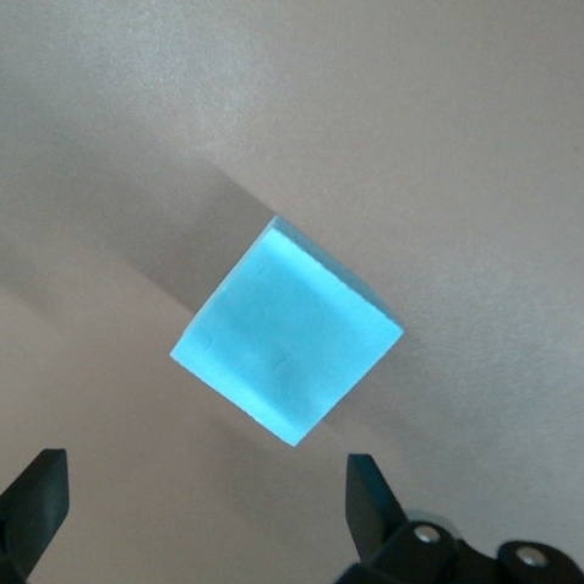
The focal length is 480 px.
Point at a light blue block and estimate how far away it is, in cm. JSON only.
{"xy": [292, 329], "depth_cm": 16.8}
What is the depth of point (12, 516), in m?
0.116
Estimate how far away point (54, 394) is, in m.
0.250
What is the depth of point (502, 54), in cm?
19.3
